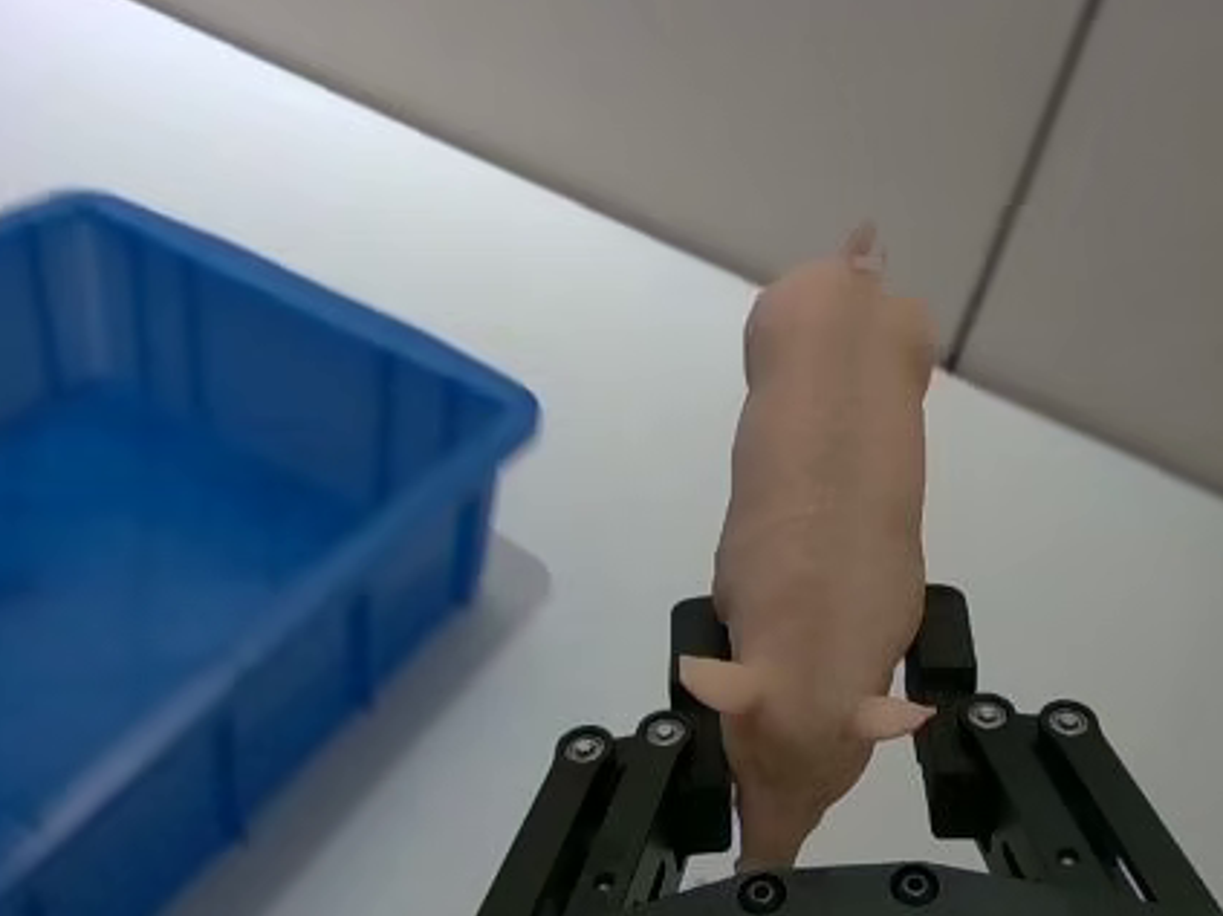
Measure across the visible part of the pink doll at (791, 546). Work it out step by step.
True size ≈ 2.9 cm
Endpoints: (718, 545), (923, 550)
Size in pixels = √((923 - 718)² + (550 - 545)²) = 205 px
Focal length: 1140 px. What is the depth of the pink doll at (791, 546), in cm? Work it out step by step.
Distance = focal length × true size / size in pixels = 1140 × 2.9 / 205 = 16.1 cm
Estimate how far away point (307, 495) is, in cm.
37.1
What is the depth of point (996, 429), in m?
0.509
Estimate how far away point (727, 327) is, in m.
0.523
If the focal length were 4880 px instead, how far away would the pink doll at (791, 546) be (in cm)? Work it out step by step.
Distance = focal length × true size / size in pixels = 4880 × 2.9 / 205 = 69.0 cm
